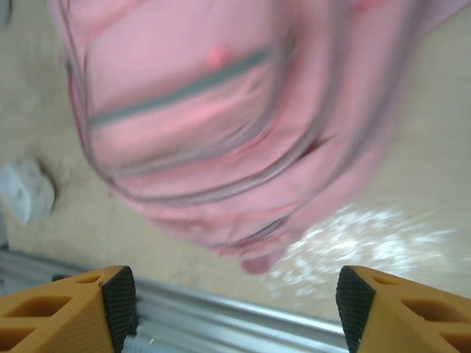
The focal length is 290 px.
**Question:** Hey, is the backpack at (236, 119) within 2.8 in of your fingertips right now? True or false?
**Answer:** False

